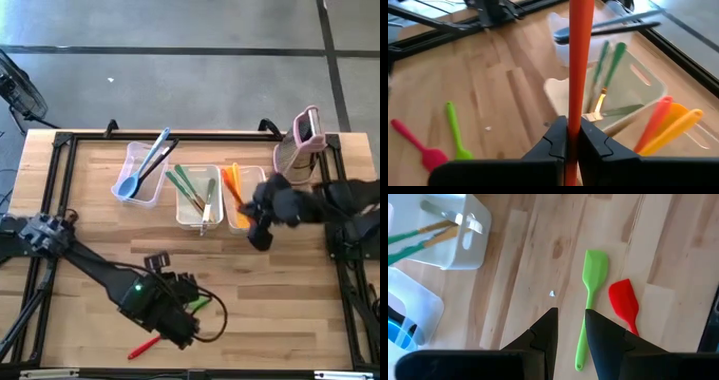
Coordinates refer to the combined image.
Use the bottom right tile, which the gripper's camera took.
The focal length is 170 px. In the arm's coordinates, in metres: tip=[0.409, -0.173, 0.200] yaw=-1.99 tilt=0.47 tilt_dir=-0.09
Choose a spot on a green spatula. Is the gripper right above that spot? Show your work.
Green spatula: pixel (591, 295)
Where the gripper would land: (578, 309)
Gap right in the image: about 0.023 m
Gap up in the image: about 0.023 m
Image right, in the arm's axes = (cos(yaw), sin(yaw)) = (cos(-1.99), sin(-1.99)) = (-0.407, -0.913)
Image up, in the arm's axes = (-sin(yaw), cos(yaw)) = (0.913, -0.407)
Move = gap right * image right + gap up * image up = 0.023 * (-0.407, -0.913) + 0.023 * (0.913, -0.407) = (0.012, -0.030) m
Target = tip + move = (0.409, -0.173) + (0.012, -0.030) = (0.421, -0.203) m
Distance to move = sqrt(0.012^2 + (-0.030)^2) = 0.032 m
Lined up (within 0.02 m)? 0.032 >= 0.02, so no
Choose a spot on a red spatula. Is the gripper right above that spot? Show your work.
Red spatula: pixel (624, 303)
Where the gripper would land: (578, 309)
Gap right in the image: about 0.075 m
Gap up in the image: about 0.008 m
Image right, in the arm's axes = (cos(yaw), sin(yaw)) = (cos(-1.99), sin(-1.99)) = (-0.407, -0.913)
Image up, in the arm's axes = (-sin(yaw), cos(yaw)) = (0.913, -0.407)
Move = gap right * image right + gap up * image up = 0.075 * (-0.407, -0.913) + 0.008 * (0.913, -0.407) = (-0.023, -0.072) m
Target = tip + move = (0.409, -0.173) + (-0.023, -0.072) = (0.386, -0.245) m
Distance to move = sqrt((-0.023)^2 + (-0.072)^2) = 0.076 m
Lined up (within 0.02 m)? 0.076 >= 0.02, so no
